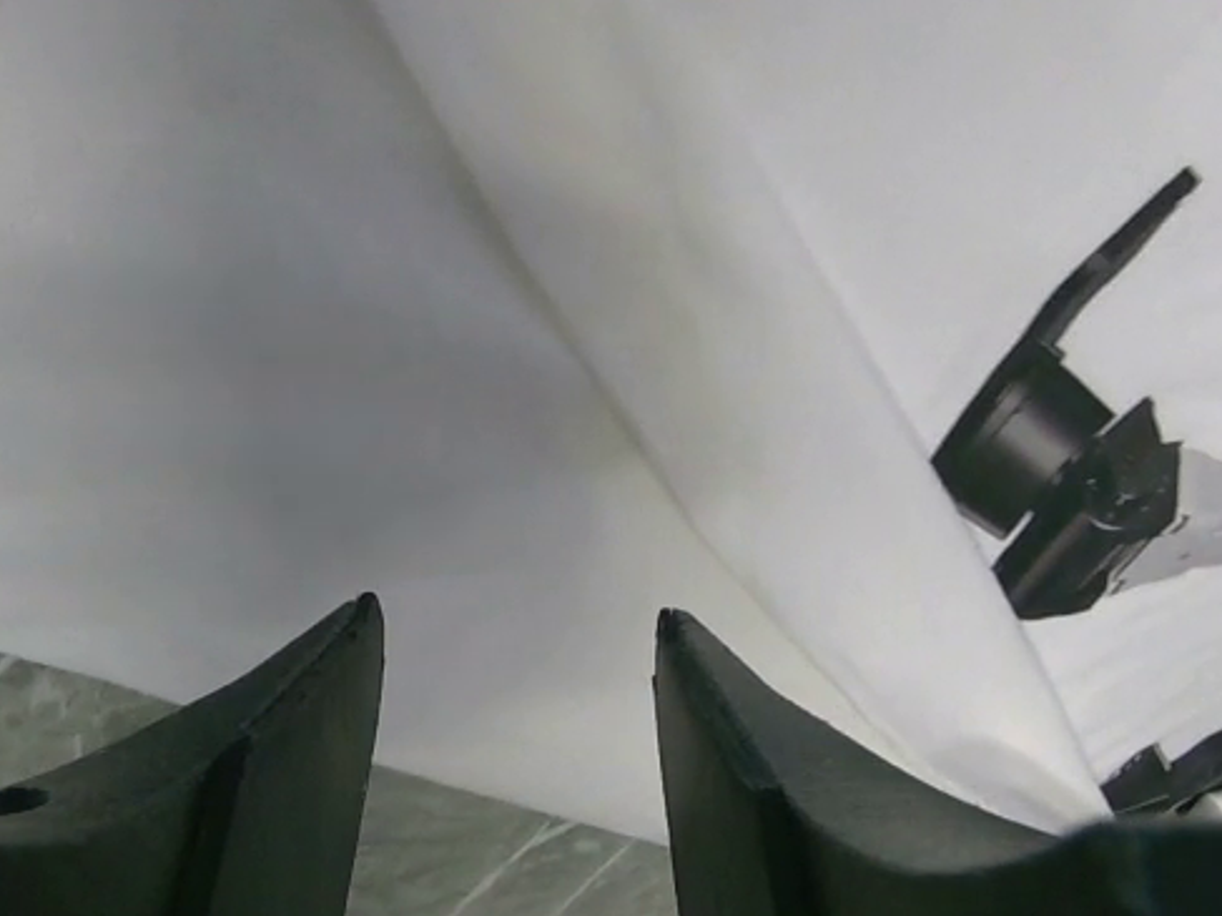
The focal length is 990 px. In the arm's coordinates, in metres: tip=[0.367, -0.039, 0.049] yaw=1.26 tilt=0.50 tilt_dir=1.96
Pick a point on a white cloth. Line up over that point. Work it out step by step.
White cloth: at (540, 272)
Where the gripper would land: (447, 506)
Gap right in the picture ≈ 0.018 m
Gap up in the picture ≈ 0.042 m
Picture right, in the arm's axes = (cos(yaw), sin(yaw)) = (cos(1.26), sin(1.26)) = (0.306, 0.952)
Picture up, in the arm's axes = (-sin(yaw), cos(yaw)) = (-0.952, 0.306)
Move = gap right × picture right + gap up × picture up = 0.018 × (0.306, 0.952) + 0.042 × (-0.952, 0.306) = (-0.034, 0.030) m
Goal = tip + move = (0.367, -0.039) + (-0.034, 0.030) = (0.333, -0.009) m
Distance to move = √((-0.034)² + 0.030²) = 0.045 m
Lined up to begin with (within 0.02 m)? 0.045 ≥ 0.02, so no
